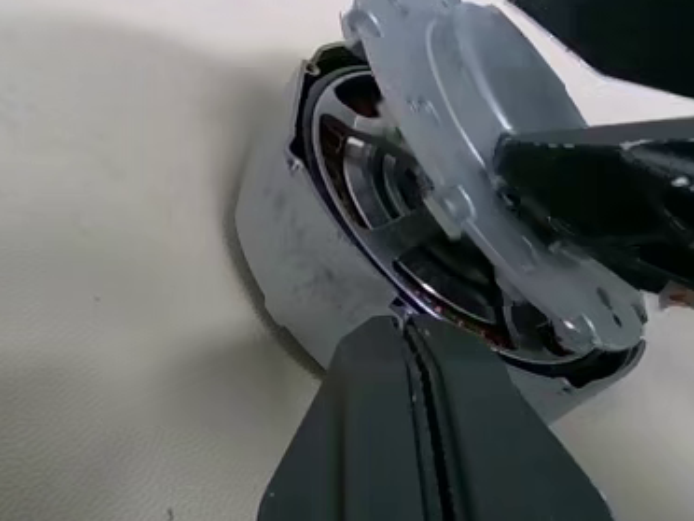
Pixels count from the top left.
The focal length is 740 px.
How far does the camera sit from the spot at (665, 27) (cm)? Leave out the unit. 16.1
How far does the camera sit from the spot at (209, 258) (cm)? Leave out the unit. 15.0
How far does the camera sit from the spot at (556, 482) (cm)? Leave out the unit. 6.4
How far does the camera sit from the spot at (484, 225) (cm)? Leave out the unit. 12.3
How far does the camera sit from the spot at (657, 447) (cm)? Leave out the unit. 19.7
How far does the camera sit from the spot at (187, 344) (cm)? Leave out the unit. 13.3
